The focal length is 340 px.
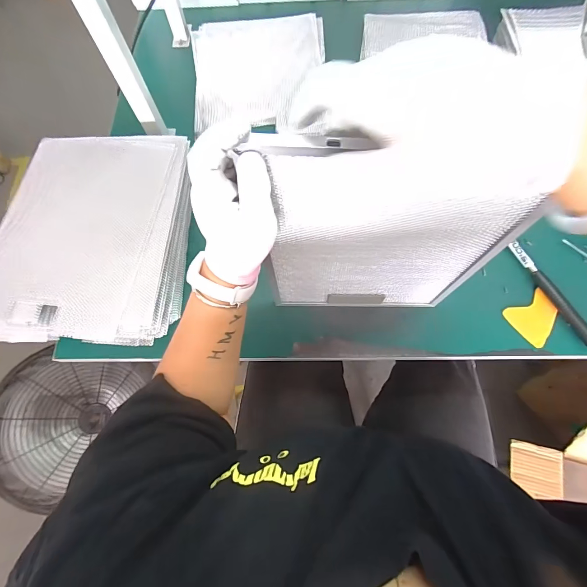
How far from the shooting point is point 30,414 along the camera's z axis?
861mm

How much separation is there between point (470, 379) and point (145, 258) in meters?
0.65

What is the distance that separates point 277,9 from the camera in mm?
825

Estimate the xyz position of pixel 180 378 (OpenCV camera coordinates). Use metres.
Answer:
(-0.120, 0.090, 0.360)

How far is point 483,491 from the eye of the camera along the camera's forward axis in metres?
0.27

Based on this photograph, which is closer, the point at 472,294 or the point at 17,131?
the point at 472,294

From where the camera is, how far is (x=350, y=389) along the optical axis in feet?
4.08

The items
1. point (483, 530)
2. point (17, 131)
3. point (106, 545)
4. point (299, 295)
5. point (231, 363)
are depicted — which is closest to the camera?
point (106, 545)

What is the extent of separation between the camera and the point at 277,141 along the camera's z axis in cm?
23.9

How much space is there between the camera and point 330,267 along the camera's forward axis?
431 millimetres

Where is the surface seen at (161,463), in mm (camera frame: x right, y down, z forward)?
(-108, 139, 277)

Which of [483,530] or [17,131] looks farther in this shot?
[17,131]

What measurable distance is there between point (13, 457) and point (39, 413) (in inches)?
4.17

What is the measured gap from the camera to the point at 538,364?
1170 mm

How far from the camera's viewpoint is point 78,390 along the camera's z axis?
918 mm

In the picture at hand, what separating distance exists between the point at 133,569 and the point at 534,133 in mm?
357

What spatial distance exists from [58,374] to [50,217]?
53.5 cm

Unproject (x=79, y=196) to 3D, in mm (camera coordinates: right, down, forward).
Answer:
(-363, -165, 573)

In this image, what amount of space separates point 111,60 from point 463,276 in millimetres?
603

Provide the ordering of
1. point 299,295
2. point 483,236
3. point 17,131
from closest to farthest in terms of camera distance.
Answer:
point 483,236 → point 299,295 → point 17,131

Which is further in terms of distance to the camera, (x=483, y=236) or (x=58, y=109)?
(x=58, y=109)

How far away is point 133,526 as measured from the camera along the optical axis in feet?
0.71

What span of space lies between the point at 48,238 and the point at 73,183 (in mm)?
101
